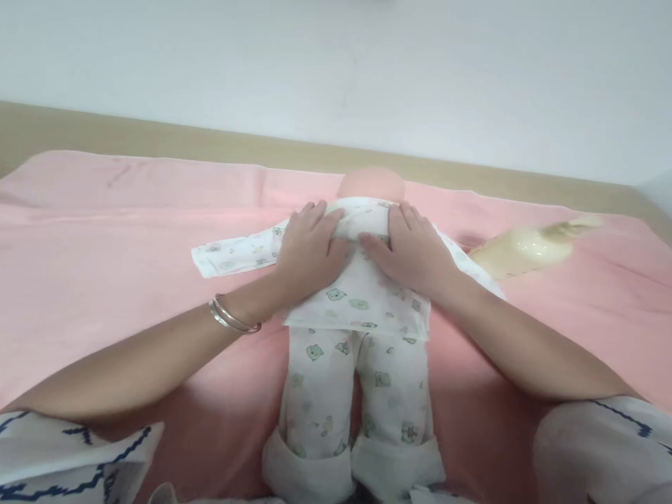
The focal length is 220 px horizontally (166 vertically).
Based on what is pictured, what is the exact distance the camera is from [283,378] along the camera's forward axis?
25.5cm

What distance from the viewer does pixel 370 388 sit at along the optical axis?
9.15 inches

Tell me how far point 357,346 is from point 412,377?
0.221 ft

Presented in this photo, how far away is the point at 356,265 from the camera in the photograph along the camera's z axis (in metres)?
0.25

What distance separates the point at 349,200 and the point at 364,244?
92mm

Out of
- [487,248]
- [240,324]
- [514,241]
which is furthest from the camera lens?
[487,248]

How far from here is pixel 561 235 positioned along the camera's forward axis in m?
0.23

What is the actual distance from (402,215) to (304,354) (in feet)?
0.79

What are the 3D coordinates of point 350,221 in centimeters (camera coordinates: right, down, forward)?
(1.9, -5.1, 28.0)

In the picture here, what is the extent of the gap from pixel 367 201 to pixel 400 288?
159 mm

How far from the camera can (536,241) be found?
25.1cm

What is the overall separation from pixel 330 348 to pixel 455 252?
0.760 ft

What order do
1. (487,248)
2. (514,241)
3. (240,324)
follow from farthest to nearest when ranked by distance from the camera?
(487,248)
(514,241)
(240,324)

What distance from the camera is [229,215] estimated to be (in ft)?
1.25

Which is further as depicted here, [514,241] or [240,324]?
[514,241]

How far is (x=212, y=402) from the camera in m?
0.24

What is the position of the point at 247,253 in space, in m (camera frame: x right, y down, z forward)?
(-0.121, 0.002, 0.310)

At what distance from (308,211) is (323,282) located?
12.5 cm

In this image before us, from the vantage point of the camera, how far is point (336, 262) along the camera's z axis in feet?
0.80

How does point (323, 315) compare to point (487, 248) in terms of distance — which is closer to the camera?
point (323, 315)

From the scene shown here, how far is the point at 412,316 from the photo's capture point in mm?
254

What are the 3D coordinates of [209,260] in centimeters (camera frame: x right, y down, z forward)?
(-17.2, 1.6, 31.3)
